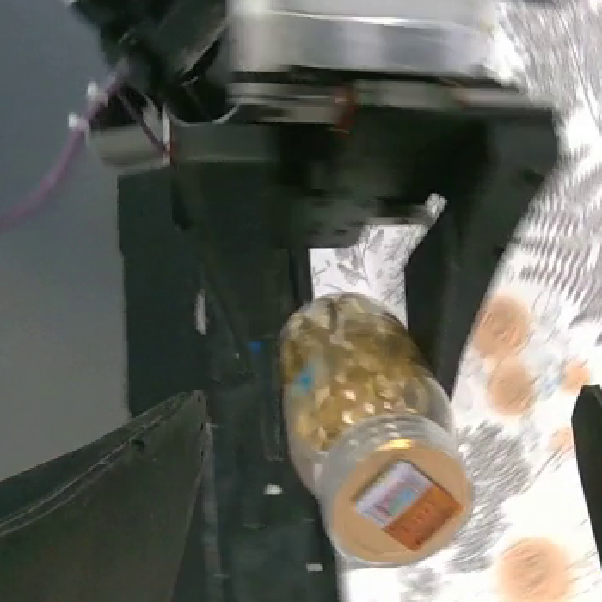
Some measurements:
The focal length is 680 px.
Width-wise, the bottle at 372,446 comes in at 5.0 cm.
